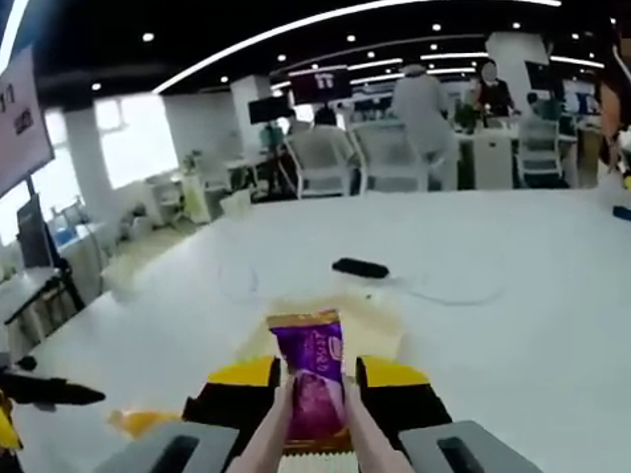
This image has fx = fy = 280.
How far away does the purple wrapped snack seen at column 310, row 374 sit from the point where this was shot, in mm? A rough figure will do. 98
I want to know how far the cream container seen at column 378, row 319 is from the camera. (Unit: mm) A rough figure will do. 365
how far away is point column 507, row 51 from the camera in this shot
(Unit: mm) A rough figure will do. 3379
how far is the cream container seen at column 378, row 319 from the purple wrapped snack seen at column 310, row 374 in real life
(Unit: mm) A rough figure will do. 288
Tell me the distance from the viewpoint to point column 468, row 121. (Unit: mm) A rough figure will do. 2469
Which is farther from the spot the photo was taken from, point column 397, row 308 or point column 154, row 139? point column 154, row 139
